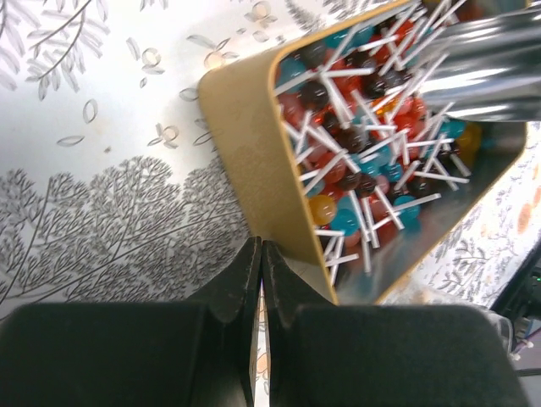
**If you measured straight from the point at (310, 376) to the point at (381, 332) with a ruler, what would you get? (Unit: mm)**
8 mm

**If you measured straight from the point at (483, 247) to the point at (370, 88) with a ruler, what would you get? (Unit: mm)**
258 mm

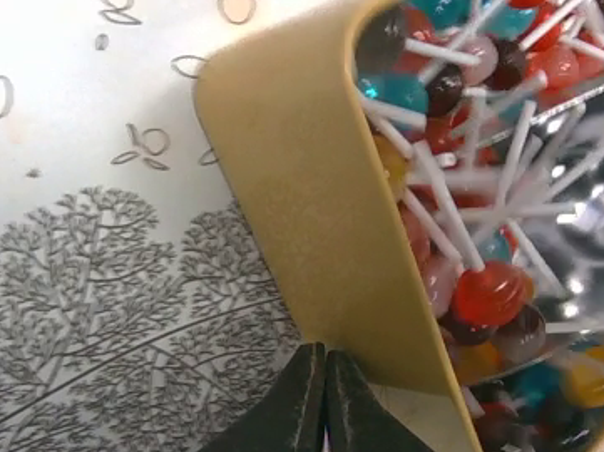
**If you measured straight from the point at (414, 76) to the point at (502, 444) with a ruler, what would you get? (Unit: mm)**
90 mm

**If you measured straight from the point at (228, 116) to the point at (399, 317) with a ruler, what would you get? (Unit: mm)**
52 mm

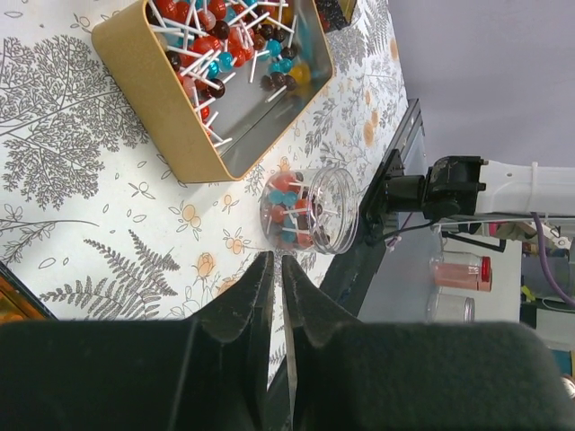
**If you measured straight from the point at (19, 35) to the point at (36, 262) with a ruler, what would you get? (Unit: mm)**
115 mm

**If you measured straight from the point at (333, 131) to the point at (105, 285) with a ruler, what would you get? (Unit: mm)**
335 mm

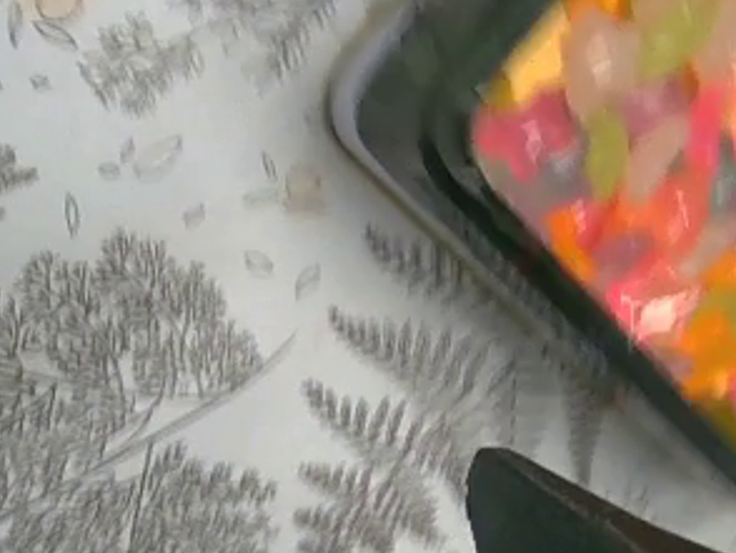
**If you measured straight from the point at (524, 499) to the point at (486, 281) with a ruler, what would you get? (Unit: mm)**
112 mm

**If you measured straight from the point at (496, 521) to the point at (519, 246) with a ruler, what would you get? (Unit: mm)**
64 mm

